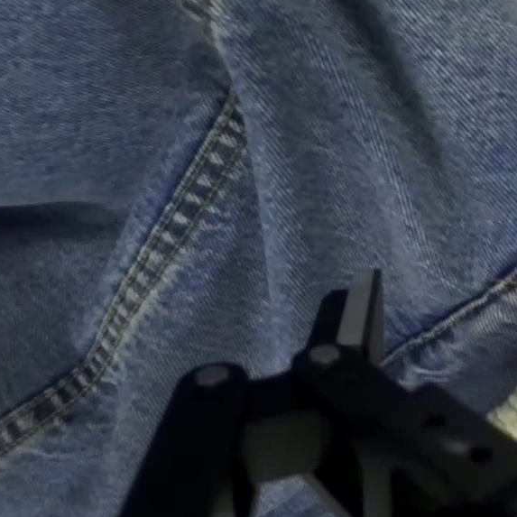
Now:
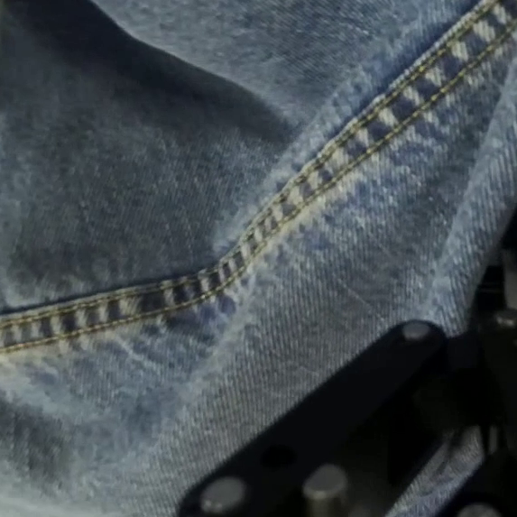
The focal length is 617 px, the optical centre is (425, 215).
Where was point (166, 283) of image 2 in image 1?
[49, 391]
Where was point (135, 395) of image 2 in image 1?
[64, 481]
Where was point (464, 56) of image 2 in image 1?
[220, 161]
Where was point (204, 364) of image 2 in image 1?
[110, 438]
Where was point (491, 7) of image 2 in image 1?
[226, 122]
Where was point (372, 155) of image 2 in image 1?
[180, 249]
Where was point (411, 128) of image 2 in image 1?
[202, 221]
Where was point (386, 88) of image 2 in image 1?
[171, 197]
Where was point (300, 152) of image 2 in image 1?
[122, 258]
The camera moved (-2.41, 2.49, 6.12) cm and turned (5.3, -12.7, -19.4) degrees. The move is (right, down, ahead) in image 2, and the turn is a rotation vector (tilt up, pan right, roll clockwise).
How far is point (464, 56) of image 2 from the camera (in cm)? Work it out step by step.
Match in image 1: (220, 161)
Lens distortion: small
Without the rotation = (220, 161) rotated by (-5.3, 12.7, 19.4) degrees = (381, 179)
Parallax in y = 179 − 56 = 123 px
Pixels from centre = 179 − 215 = -36 px
Depth = (focal length × move down − pixels from centre × move ahead) ÷ parallax = (617 × 2.49 − (-36) × 6.12) ÷ 123 = (1536.33 − (-220.32)) ÷ 123 = 1756.65 ÷ 123 = 14.3 cm
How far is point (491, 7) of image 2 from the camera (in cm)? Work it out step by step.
Match in image 1: (226, 122)
Lens distortion: small
Without the rotation = (226, 122) rotated by (-5.3, 12.7, 19.4) degrees = (398, 146)
Parallax in y = 146 − 7 = 139 px
Pixels from centre = 146 − 215 = -69 px
Depth = (focal length × move down − pixels from centre × move ahead) ÷ parallax = (617 × 2.49 − (-69) × 6.12) ÷ 139 = (1536.33 − (-422.28)) ÷ 139 = 1958.61 ÷ 139 = 14.1 cm
